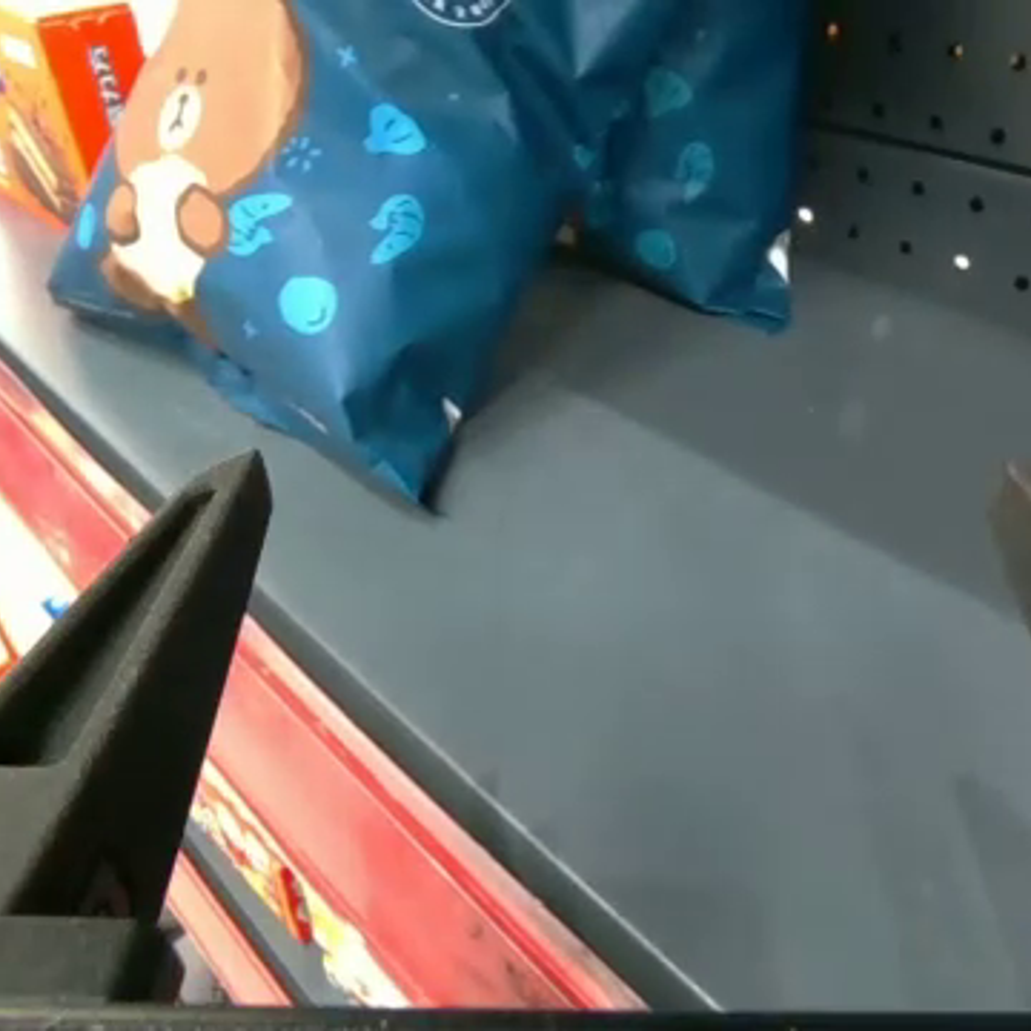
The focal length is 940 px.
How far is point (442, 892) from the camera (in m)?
0.214
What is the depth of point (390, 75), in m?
0.283
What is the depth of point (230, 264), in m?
0.278
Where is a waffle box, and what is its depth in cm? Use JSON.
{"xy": [35, 58], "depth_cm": 37.5}
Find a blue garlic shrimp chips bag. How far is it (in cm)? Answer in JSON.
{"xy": [339, 176], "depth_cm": 27.6}
